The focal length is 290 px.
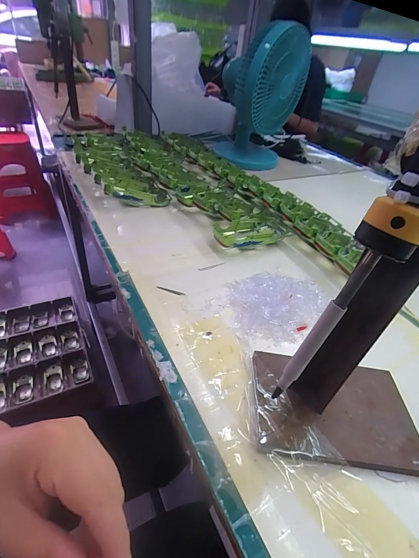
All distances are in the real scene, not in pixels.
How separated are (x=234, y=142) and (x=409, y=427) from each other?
87.4cm

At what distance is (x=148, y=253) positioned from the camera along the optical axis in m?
0.455

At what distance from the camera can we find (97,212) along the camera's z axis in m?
0.553

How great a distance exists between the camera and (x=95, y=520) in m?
0.138

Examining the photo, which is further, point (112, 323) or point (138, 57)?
point (112, 323)

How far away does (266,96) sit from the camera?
72.6 centimetres

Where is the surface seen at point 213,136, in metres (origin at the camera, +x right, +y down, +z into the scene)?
(0.012, -0.462, 0.952)

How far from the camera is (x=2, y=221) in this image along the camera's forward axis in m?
1.782

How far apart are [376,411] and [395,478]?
5.3cm

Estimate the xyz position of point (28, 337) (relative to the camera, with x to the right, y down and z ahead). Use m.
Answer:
(-0.667, 0.216, 1.083)

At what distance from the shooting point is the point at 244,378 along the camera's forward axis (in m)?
0.304

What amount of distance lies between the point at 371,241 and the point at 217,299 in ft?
0.860

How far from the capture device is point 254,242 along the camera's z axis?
0.476m

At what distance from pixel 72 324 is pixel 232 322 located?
969 millimetres

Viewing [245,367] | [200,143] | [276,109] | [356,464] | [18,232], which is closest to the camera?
[356,464]

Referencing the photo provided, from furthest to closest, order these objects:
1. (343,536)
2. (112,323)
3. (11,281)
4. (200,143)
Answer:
(11,281) > (112,323) > (200,143) > (343,536)

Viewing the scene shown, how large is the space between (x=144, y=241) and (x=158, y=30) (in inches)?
65.78

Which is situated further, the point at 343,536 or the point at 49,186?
the point at 49,186

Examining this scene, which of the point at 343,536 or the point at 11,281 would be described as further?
the point at 11,281

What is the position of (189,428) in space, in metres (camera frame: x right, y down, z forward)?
(-0.017, 0.133, 0.261)

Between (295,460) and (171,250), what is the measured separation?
325 millimetres

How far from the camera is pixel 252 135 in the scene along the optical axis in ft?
2.845

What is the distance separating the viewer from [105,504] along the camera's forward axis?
14.1 centimetres
